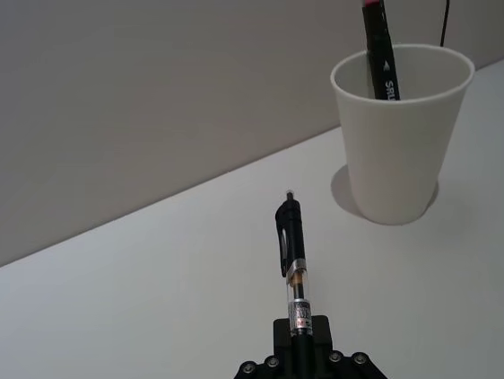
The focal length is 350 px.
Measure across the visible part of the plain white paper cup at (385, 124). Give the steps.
Physical size ≈ 13.4 cm
Opposite edges: (357, 212), (412, 44)
Apparent size = √((412 − 357)² + (212 − 44)²) = 177 px
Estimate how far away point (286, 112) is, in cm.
37.2
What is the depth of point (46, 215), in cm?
31.2
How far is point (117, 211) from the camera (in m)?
0.343
